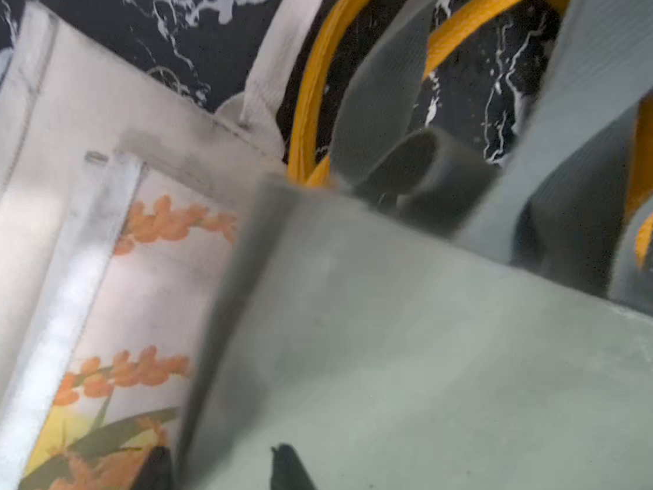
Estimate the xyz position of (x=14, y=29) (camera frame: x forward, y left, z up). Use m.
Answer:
(0.135, 0.127, 0.084)

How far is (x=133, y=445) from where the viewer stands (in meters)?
0.148

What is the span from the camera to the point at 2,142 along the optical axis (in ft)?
0.409

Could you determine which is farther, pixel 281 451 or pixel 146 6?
pixel 146 6

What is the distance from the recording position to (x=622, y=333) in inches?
7.06

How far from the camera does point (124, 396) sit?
0.472 ft

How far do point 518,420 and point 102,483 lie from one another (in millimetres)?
163

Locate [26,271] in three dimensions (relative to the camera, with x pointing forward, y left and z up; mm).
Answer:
(132, 118, -10)

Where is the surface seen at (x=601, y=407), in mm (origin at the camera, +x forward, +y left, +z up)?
(187, -103, -60)

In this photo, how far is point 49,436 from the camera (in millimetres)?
133

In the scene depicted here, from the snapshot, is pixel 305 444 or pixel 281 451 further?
pixel 305 444

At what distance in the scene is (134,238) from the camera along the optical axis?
0.137 m

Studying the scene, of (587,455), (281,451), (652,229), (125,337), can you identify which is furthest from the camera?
(652,229)

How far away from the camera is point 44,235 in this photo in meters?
0.134

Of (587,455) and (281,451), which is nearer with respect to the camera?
(281,451)

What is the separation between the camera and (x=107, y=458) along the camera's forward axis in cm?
14.4

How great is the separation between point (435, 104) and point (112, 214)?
0.162m

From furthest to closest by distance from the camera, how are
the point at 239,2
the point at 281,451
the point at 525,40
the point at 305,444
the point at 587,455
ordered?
the point at 525,40 → the point at 587,455 → the point at 239,2 → the point at 305,444 → the point at 281,451

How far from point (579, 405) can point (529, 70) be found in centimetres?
14.9

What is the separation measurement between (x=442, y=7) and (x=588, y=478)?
0.206m

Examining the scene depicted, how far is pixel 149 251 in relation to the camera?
0.463 ft

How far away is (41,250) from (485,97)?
8.69 inches

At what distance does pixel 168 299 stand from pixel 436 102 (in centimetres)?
15.8
